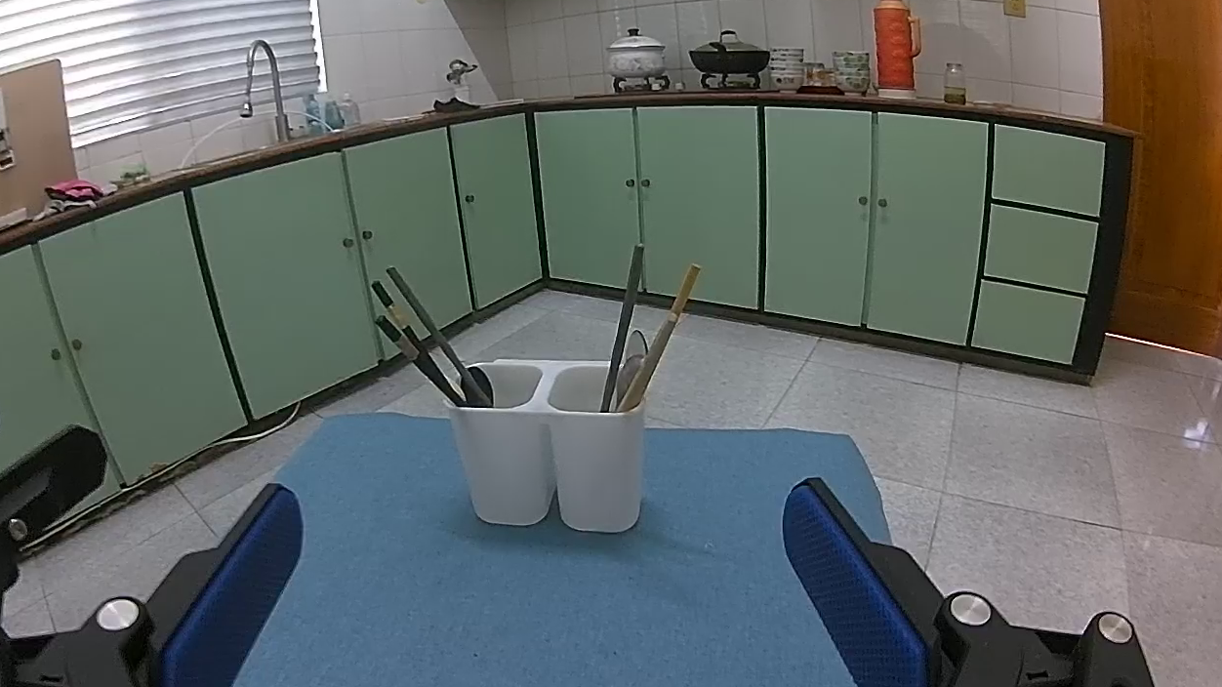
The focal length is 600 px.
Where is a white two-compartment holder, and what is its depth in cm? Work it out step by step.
Location: (544, 440)
Edge pixels: (457, 443), (643, 447)
Apparent size = sqrt((643 - 457)**2 + (447 - 443)**2) = 186 px
Real size ~ 14.3 cm
Distance from the camera = focal length * real size / apparent size = 600 * 14.3 / 186 = 46.1 cm
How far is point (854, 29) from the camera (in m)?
1.849
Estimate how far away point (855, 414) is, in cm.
142.1
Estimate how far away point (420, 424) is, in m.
0.654
